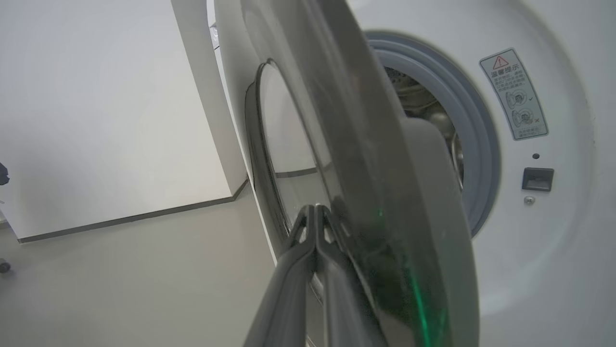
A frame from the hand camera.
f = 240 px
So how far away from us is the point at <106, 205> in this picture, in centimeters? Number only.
150.7
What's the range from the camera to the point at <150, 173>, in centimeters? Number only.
149.7
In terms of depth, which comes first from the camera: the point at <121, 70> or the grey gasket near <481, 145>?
grey gasket near <481, 145>
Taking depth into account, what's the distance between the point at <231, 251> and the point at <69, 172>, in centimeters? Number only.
130.0
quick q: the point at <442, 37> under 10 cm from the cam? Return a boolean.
false
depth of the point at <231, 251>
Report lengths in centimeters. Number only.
101.0
